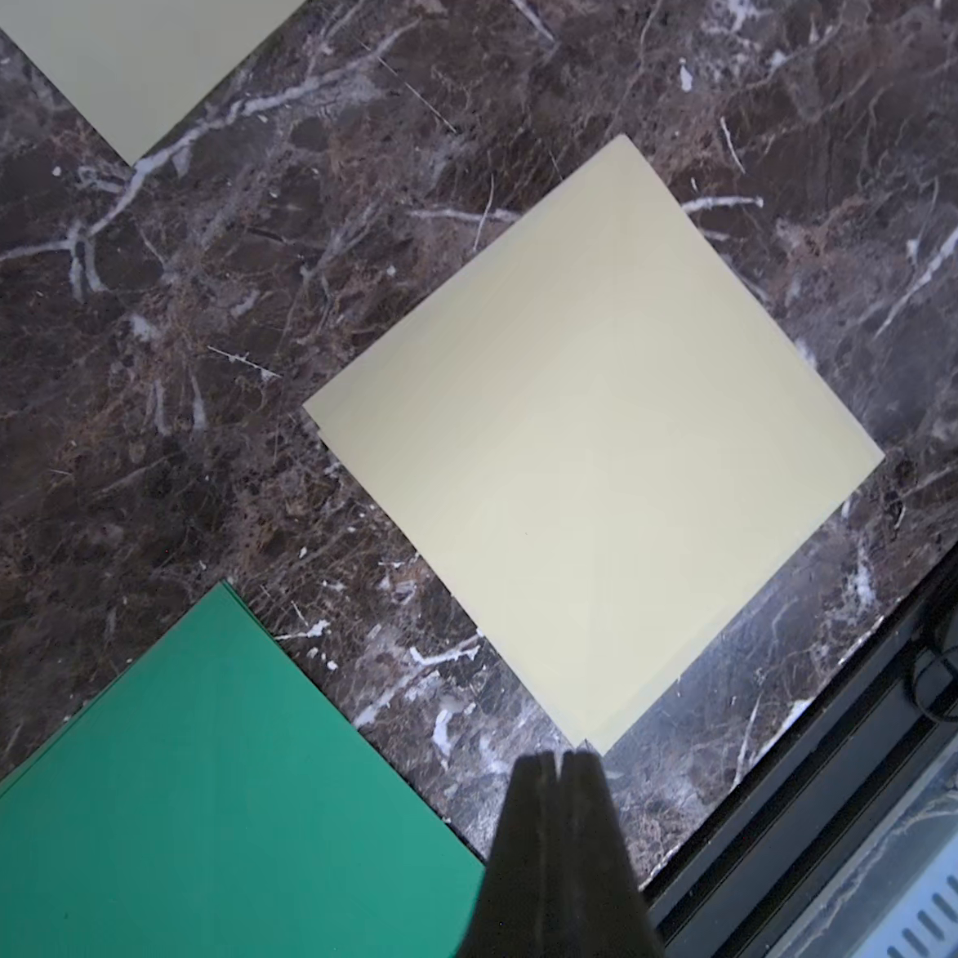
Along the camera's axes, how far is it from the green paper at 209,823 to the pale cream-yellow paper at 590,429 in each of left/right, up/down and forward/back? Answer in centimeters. right by 17.3 centimeters / up by 16.8 centimeters / forward by 1.8 centimeters
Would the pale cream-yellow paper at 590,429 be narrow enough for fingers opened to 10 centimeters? nope
